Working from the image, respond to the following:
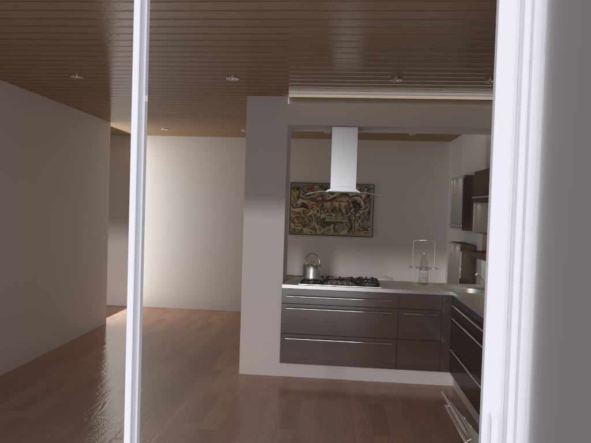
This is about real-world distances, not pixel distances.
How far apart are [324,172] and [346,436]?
4726mm

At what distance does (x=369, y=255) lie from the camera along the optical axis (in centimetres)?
778

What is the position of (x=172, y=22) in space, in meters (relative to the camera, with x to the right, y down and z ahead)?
(-0.72, -1.17, 3.00)

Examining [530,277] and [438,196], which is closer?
[530,277]

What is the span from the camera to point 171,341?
6107mm

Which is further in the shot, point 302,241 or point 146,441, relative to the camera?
point 302,241

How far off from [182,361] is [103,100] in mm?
2857

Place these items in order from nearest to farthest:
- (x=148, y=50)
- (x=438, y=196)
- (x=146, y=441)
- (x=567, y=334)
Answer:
(x=567, y=334) → (x=148, y=50) → (x=146, y=441) → (x=438, y=196)

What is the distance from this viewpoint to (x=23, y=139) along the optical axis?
195 inches

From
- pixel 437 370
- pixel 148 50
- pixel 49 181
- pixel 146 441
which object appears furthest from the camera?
pixel 49 181

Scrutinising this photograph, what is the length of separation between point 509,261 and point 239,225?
6644mm

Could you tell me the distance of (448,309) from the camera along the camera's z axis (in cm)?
474

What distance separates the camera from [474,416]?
4.07 m

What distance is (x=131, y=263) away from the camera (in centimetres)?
153

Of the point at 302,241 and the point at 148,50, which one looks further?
the point at 302,241

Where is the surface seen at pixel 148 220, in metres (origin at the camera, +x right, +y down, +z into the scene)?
(-2.32, -0.02, 8.06)

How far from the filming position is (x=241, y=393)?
4464 millimetres

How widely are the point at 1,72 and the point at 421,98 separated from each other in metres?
3.71

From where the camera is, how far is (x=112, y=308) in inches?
309

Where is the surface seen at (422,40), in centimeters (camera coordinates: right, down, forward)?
(79, -113, 318)

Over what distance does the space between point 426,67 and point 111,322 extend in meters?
5.35

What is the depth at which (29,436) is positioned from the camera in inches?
139

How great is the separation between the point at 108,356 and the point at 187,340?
3.30 feet
